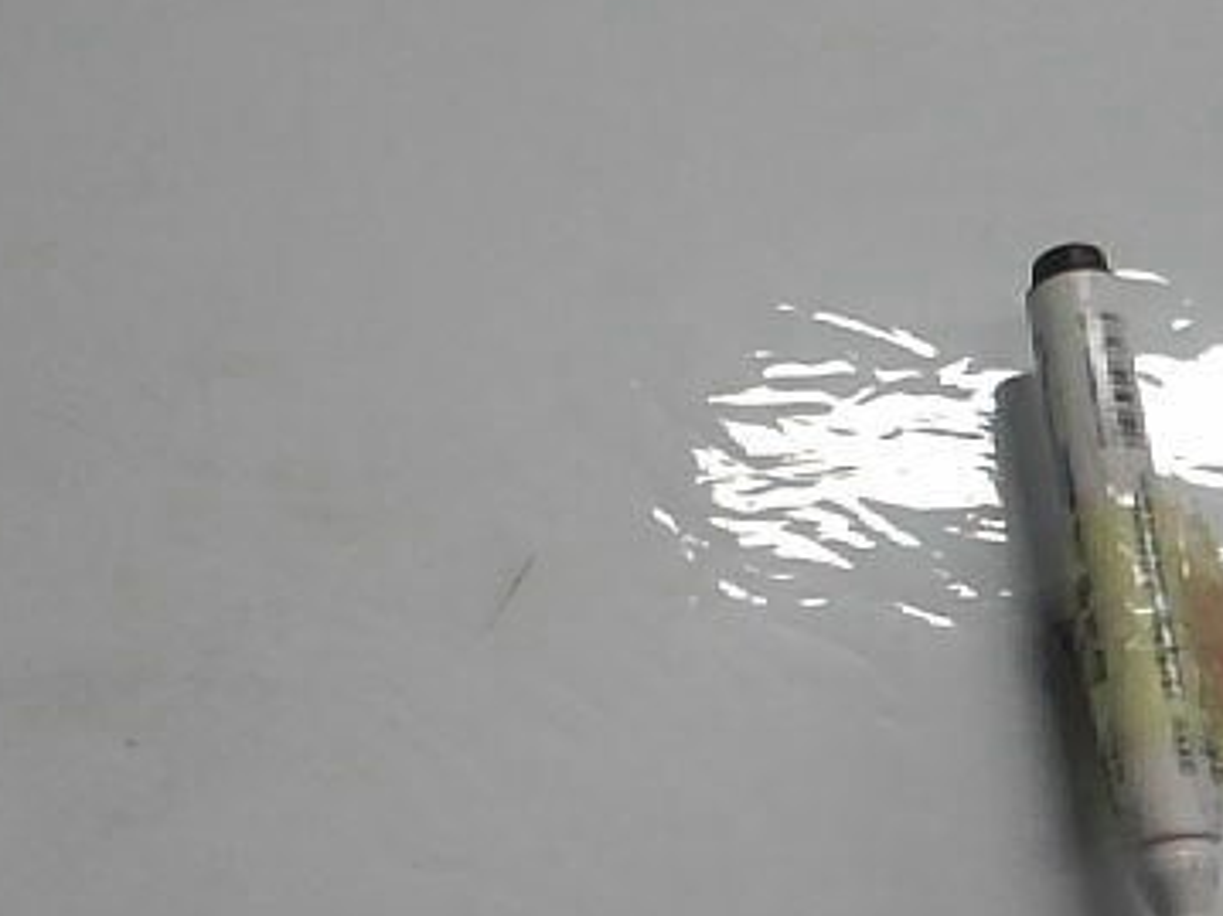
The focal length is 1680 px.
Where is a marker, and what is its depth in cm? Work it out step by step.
Location: (1163, 641)
Opposite edges: (1051, 249), (1218, 856)
Span in pixels = sqrt((1218 - 1051)**2 + (856 - 249)**2) = 630 px
True span ~ 10.7 cm
Distance = focal length * true span / span in pixels = 1680 * 10.7 / 630 = 28.5 cm
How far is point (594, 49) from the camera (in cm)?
32.6
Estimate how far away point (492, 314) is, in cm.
30.5
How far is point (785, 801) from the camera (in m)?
0.27
